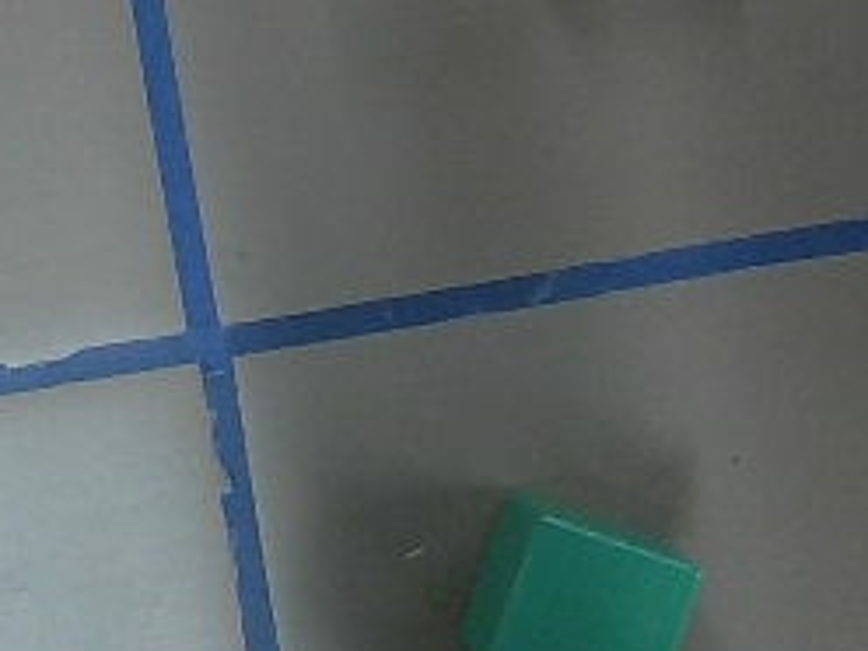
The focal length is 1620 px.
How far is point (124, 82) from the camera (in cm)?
49.3
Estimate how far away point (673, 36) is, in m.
0.491
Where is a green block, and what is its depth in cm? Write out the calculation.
Pixel: (582, 614)
Opposite edges: (481, 580), (680, 646)
Size in the image = √((680 − 481)² + (646 − 580)²) = 210 px
Physical size ≈ 5.8 cm
Depth = focal length × physical size ÷ size in the image = 1620 × 5.8 ÷ 210 = 44.7 cm
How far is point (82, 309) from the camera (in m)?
0.497
